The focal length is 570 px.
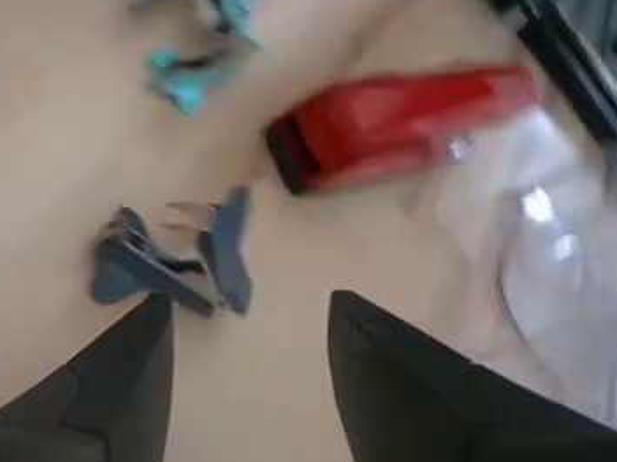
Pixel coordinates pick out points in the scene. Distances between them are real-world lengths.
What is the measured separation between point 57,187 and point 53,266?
0.03 metres

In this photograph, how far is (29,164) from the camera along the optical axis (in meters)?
0.18

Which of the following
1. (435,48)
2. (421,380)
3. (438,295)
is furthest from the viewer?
(435,48)

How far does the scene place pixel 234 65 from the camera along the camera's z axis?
0.26m

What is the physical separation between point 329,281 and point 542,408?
0.19 meters

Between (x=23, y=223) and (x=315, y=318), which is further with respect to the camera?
(x=315, y=318)

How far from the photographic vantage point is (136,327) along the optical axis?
8.2cm

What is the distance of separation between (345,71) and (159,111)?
145mm

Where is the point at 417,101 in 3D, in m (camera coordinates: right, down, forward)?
(0.047, -0.059, 0.268)

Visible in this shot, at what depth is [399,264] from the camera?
30.5cm

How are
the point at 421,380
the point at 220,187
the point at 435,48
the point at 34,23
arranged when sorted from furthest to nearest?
the point at 435,48, the point at 220,187, the point at 34,23, the point at 421,380

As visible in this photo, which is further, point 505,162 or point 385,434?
point 505,162

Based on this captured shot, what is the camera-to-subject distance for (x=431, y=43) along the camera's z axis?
43.5 centimetres

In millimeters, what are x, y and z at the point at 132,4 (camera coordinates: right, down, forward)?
(-76, -99, 237)

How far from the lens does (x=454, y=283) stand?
0.34 meters

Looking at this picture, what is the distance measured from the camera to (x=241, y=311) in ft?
0.66

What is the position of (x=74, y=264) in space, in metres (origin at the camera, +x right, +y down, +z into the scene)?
(-0.076, 0.011, 0.177)

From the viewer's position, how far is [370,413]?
0.09 meters

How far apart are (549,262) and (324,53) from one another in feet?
0.73

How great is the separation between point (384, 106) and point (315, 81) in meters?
0.07

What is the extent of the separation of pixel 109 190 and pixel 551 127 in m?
0.45

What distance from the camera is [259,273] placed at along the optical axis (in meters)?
0.23
